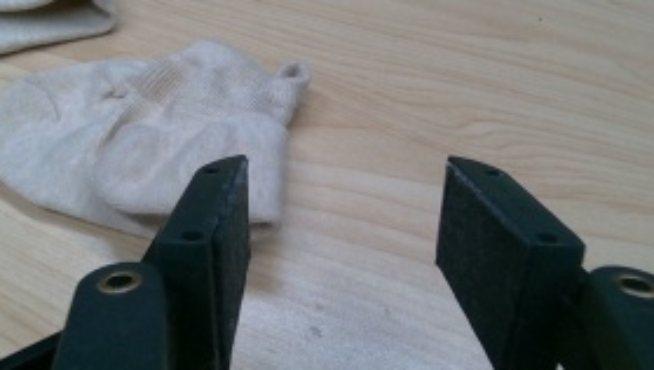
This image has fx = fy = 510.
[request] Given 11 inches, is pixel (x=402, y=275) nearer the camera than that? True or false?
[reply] true
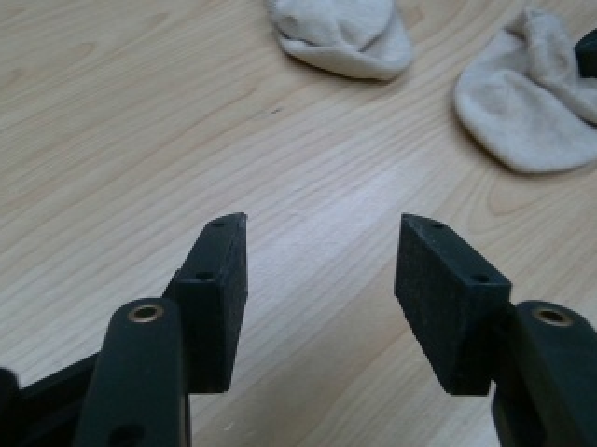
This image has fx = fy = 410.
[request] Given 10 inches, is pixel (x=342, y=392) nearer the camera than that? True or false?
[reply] true
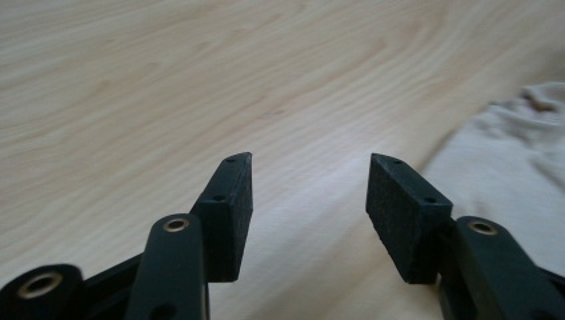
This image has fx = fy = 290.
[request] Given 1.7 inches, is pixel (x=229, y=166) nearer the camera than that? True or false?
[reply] false
